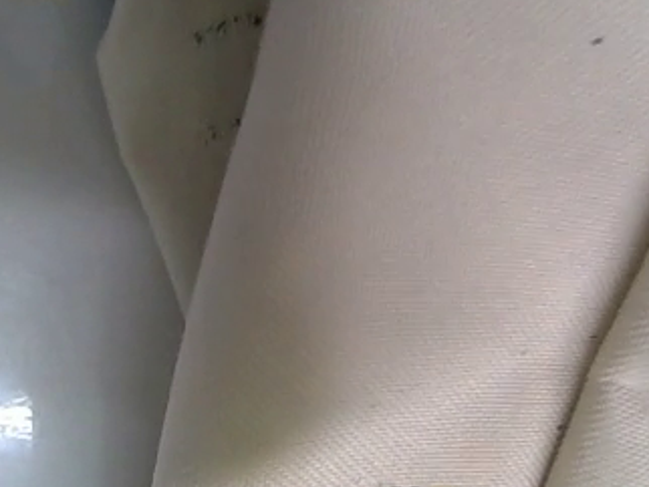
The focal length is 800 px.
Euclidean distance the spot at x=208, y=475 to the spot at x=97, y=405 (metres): 0.04
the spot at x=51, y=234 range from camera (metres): 0.12
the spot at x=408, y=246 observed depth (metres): 0.10
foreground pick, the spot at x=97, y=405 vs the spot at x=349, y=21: spot at x=349, y=21
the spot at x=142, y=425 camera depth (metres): 0.14
